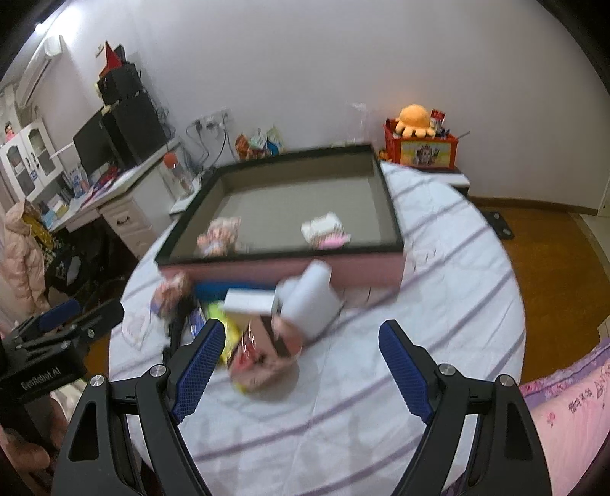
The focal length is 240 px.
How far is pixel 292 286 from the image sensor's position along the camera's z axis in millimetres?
208

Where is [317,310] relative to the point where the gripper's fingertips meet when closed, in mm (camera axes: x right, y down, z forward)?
(13, 4, 65)

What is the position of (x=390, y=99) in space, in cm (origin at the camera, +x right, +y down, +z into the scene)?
(44.1, -79.0, 88.9)

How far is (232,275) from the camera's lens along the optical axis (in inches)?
9.60

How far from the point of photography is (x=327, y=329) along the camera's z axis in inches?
8.30

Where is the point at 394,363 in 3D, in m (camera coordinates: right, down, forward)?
(0.041, 0.045, 0.091)

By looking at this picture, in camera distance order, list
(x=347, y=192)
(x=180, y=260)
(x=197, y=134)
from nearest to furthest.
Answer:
(x=180, y=260) < (x=347, y=192) < (x=197, y=134)

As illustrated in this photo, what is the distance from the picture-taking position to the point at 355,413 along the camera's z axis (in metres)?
0.153

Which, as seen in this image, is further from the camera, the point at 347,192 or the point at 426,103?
the point at 426,103

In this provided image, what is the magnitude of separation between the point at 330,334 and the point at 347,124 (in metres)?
1.137

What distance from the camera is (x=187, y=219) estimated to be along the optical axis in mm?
318

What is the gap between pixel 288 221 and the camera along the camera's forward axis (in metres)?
0.326

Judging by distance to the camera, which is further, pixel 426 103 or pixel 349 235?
pixel 426 103

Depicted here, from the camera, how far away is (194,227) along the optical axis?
0.334 meters

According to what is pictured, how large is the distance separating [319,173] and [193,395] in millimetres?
378

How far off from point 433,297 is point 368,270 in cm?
7.4

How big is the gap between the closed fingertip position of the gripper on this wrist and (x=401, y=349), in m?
0.060

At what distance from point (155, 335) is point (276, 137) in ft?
3.644

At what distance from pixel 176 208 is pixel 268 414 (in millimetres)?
1183

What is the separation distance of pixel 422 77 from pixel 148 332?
1356 millimetres

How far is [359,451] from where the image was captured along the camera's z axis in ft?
0.427

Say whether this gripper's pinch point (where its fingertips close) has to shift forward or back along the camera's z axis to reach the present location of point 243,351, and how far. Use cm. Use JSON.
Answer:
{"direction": "forward", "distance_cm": 3.1}

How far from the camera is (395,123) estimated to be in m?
0.909

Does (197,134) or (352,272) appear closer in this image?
(352,272)

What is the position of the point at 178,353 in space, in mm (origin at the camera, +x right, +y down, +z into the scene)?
(-50, 37, 82)

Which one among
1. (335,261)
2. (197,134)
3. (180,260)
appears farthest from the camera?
(197,134)

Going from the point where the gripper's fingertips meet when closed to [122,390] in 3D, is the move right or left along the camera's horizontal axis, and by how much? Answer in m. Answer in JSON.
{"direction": "left", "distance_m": 0.066}
